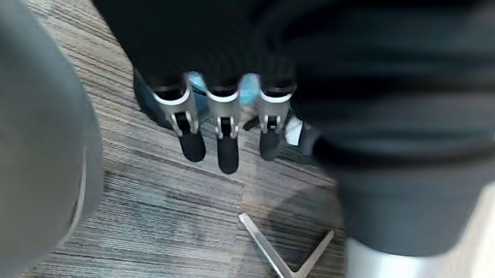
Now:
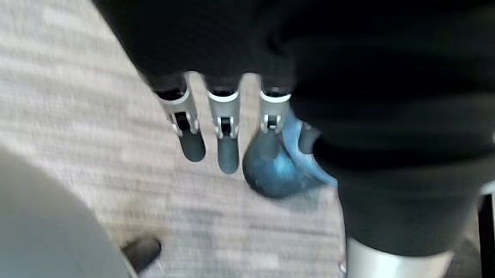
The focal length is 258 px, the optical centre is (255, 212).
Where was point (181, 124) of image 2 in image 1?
on the gripper
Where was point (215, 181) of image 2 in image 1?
[91, 84]
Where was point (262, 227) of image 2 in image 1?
[149, 153]
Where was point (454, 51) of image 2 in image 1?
on the gripper
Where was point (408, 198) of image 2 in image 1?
on the gripper
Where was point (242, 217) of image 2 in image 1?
[124, 136]
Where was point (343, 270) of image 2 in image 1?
[243, 220]
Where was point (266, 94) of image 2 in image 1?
on the gripper
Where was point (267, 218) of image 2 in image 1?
[158, 144]
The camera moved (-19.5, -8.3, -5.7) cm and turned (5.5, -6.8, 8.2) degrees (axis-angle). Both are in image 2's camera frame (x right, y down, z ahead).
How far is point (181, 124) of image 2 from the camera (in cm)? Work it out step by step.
In image 1: it moves with the camera, so can't triangulate
Depth ≈ 14.3 cm
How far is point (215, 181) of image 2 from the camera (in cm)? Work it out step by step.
In image 1: (91, 84)
Lens distortion: small
With the camera's turn undone = (91, 84) rotated by (-5.5, 6.8, -8.2) degrees = (123, 140)
Disparity in x = 123 - 215 = -92 px
Pixels from centre = 123 - 255 = -132 px
Depth = (focal length · move right - pixels from centre · move ahead) / disparity = (258 · (-19.5) - (-132) · (-5.7)) / (-92) = (-5031 - 752.4) / (-92) = -5783.4 / (-92) = 62.9 cm
